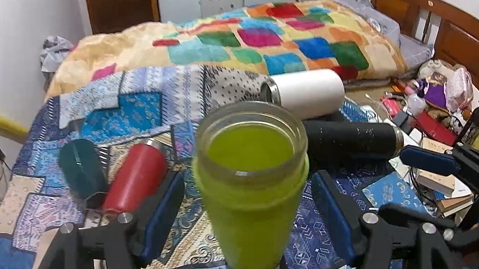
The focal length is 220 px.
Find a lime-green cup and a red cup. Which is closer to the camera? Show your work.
Lime-green cup: at (251, 201), depth ~ 9.0 cm
Red cup: at (134, 176), depth ~ 22.6 cm
Comparison: 9.0 < 22.6
Closer: lime-green cup
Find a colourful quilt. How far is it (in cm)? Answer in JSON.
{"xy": [266, 44], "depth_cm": 77.1}
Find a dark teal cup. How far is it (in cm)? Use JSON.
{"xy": [81, 169], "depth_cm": 22.5}
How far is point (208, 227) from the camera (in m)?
0.234
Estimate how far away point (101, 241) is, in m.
0.063
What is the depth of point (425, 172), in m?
0.373
